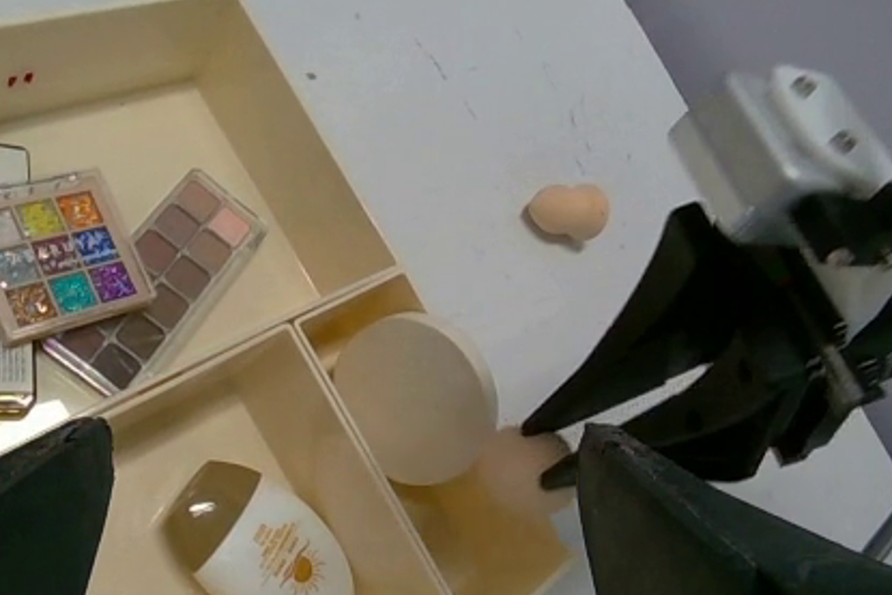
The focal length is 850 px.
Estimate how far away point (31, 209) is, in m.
0.383
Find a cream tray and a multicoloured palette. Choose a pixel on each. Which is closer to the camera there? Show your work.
Cream tray: at (140, 93), depth ≈ 45.7 cm
Multicoloured palette: at (54, 265), depth ≈ 37.9 cm
Comparison: 37.9 < 45.7
Answer: multicoloured palette
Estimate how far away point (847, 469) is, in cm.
69.1
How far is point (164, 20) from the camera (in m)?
0.410
